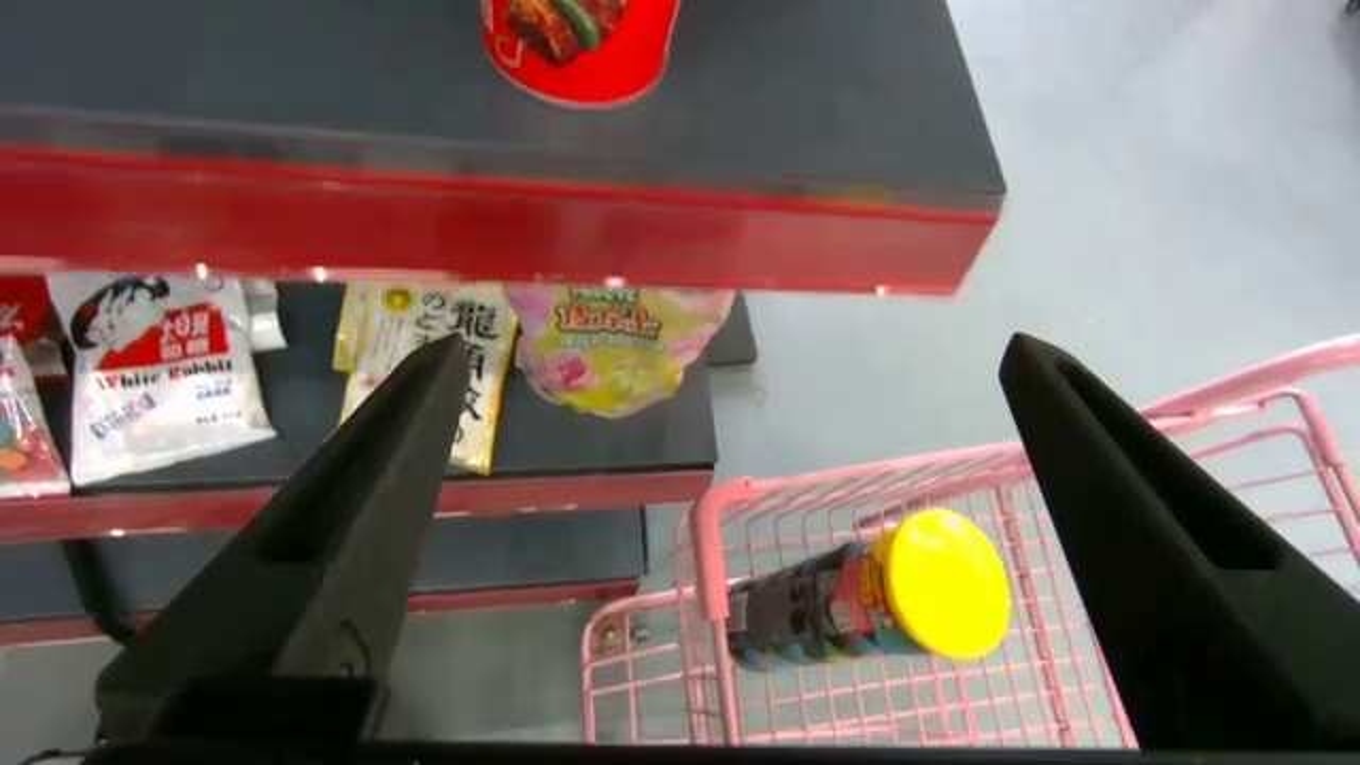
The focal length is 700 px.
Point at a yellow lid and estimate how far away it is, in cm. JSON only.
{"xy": [946, 587], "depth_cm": 32.5}
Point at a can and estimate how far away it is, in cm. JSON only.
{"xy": [579, 49], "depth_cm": 20.6}
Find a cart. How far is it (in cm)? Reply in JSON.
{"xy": [668, 693], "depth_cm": 100.4}
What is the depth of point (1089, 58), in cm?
193.6
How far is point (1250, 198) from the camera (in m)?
1.863
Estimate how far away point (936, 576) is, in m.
0.326
